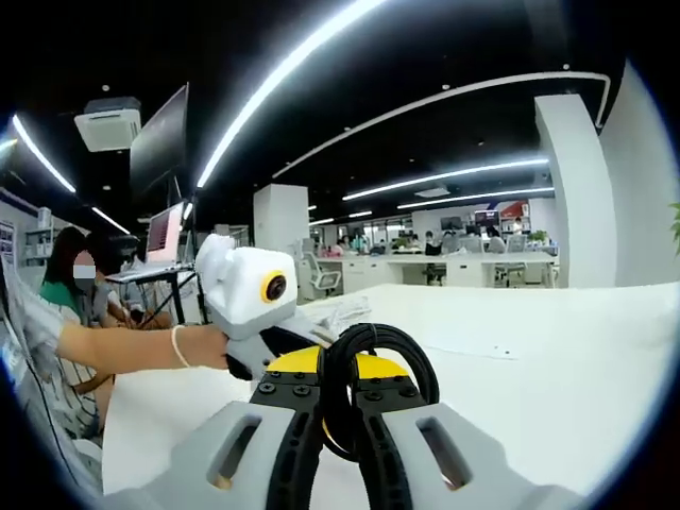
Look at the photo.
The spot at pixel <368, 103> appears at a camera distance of 8 feet.
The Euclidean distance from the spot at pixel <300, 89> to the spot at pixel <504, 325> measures 10 feet.
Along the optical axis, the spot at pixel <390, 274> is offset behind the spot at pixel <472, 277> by 3 feet.
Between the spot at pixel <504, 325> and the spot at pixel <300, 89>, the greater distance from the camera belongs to the spot at pixel <300, 89>.
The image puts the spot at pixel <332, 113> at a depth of 9 feet.
